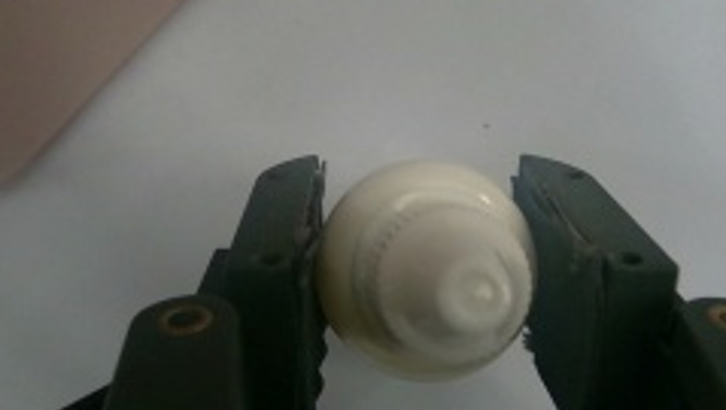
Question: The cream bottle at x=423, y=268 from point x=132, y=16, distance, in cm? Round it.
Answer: 10

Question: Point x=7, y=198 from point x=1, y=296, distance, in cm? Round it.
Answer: 2

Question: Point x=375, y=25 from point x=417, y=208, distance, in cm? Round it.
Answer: 7

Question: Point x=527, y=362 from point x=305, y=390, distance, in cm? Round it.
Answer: 8

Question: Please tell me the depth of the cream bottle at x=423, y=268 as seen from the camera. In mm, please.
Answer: 76

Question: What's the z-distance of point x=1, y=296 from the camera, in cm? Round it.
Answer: 14

